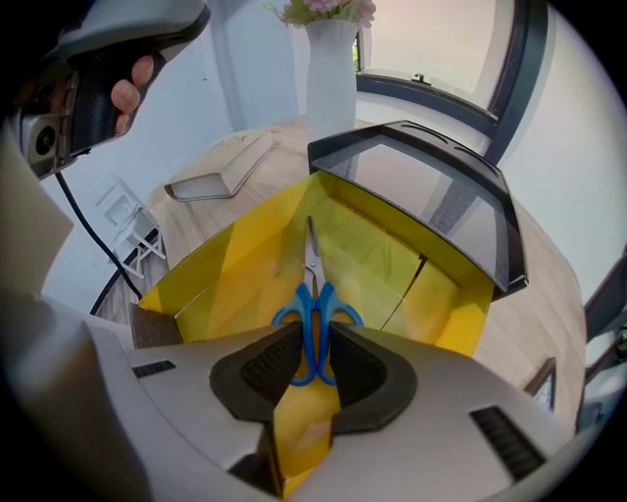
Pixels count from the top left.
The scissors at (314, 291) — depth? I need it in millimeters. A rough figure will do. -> 132 millimetres.
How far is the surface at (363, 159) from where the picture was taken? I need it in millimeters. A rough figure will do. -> 138 millimetres.
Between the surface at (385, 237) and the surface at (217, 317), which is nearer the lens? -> The surface at (217, 317).
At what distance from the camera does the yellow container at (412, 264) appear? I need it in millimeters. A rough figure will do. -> 131 millimetres.
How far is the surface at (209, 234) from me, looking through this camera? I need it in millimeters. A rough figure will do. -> 175 millimetres.
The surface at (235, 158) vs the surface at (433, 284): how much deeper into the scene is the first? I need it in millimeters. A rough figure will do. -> 79 millimetres.
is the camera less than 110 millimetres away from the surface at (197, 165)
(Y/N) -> N.
